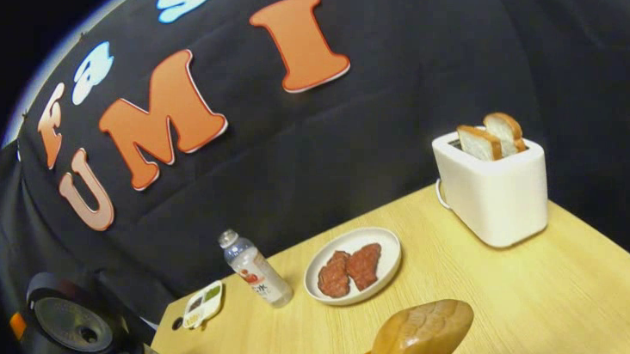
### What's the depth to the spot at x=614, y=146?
The depth at the spot at x=614, y=146 is 14.4 inches.

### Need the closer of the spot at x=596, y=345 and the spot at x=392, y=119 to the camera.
Of the spot at x=596, y=345 and the spot at x=392, y=119, the one in front from the camera's view is the spot at x=596, y=345.

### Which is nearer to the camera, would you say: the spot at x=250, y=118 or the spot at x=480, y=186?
Looking at the spot at x=250, y=118 and the spot at x=480, y=186, what sits nearer the lens is the spot at x=480, y=186.

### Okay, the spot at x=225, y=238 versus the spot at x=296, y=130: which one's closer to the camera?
Between the spot at x=225, y=238 and the spot at x=296, y=130, the one closer to the camera is the spot at x=225, y=238.

